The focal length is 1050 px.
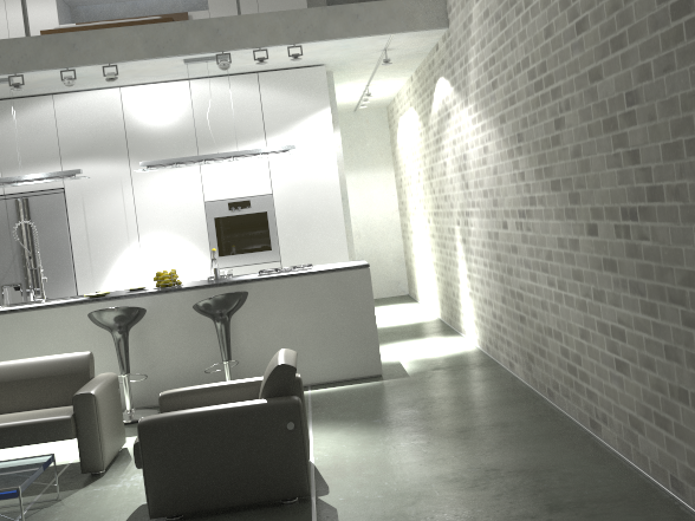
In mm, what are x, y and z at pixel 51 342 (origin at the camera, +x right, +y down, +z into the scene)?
(-2472, 678, 8969)

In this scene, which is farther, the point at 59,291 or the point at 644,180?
the point at 59,291

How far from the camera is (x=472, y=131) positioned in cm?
888

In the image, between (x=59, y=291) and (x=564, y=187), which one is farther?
(x=59, y=291)

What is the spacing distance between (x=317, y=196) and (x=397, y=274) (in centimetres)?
597

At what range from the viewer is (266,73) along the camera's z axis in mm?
10821

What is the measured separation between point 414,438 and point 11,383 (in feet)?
9.15

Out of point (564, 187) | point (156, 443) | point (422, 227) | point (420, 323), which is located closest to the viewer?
point (156, 443)

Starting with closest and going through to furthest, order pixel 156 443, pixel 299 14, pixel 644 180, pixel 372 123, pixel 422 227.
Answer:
1. pixel 644 180
2. pixel 156 443
3. pixel 299 14
4. pixel 422 227
5. pixel 372 123

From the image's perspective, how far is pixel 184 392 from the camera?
620 cm

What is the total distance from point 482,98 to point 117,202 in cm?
436

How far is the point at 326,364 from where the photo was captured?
29.8 feet

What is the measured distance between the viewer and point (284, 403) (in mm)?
5434

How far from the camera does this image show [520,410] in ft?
22.9

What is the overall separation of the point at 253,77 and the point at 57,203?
2.36m

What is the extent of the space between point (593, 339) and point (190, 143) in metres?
6.08

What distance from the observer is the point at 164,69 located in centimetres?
1000

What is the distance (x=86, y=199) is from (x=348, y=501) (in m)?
6.32

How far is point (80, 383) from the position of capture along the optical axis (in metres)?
7.27

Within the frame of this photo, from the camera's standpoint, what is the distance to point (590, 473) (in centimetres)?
528

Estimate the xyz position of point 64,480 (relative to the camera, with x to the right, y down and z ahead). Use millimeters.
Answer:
(-1765, 1372, 6732)

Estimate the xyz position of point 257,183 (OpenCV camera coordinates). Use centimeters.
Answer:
(-93, -80, 1087)

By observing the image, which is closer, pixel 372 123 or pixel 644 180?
pixel 644 180
